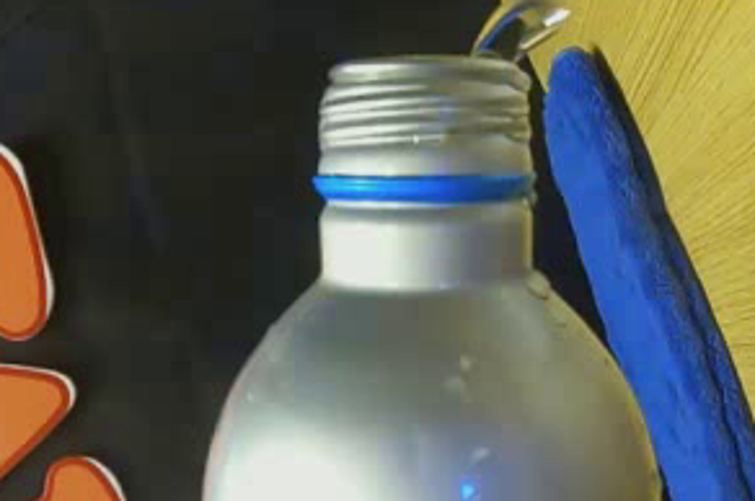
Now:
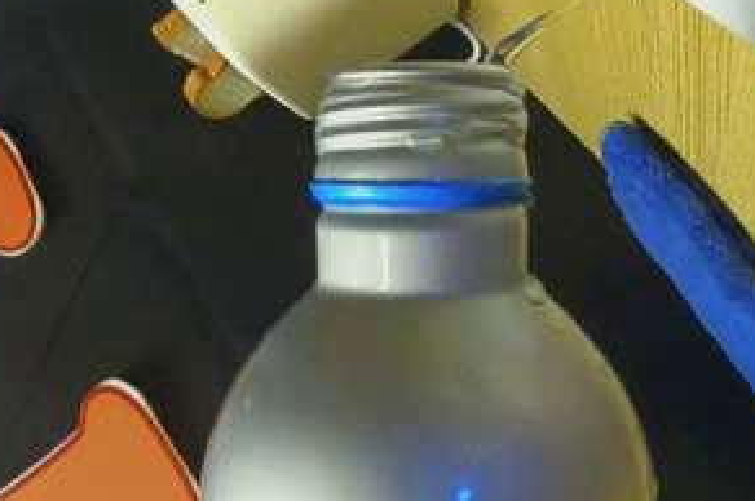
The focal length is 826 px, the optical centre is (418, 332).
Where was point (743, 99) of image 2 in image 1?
[713, 63]
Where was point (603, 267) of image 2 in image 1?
hidden
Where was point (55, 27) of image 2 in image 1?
out of view
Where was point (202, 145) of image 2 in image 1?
out of view
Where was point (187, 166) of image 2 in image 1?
out of view
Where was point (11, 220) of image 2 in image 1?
out of view
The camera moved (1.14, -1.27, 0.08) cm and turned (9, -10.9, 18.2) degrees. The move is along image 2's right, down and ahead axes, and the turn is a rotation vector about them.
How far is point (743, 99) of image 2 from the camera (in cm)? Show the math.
Match in image 1: (713, 63)
Lens distortion: too large to triangulate
Depth: about 29.8 cm
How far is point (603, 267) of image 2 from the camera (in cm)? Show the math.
Match in image 1: hidden, so can't triangulate
Depth: about 55.3 cm
